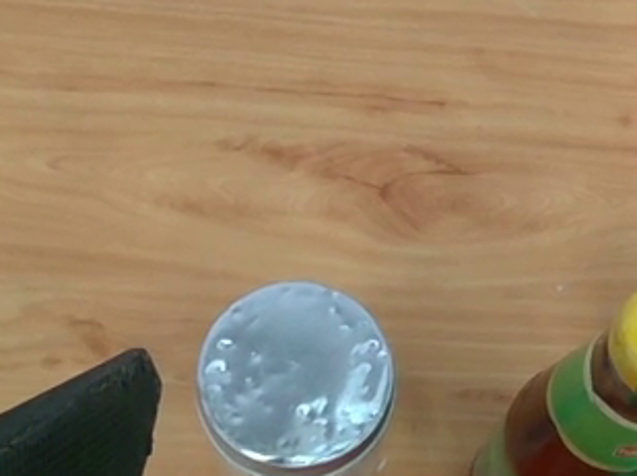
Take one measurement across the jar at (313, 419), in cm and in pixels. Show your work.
Real size: about 5.3 cm
Endpoints: (200, 419), (390, 419)
Size in the image = 390 - 200 = 190 px
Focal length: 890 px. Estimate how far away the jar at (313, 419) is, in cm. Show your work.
Distance = focal length * real size / size in the image = 890 * 5.3 / 190 = 24.8 cm
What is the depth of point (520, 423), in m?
0.30
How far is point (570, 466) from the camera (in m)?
0.28
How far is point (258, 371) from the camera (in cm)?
25.3
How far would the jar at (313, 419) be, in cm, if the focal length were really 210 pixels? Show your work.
Distance = focal length * real size / size in the image = 210 * 5.3 / 190 = 5.9 cm
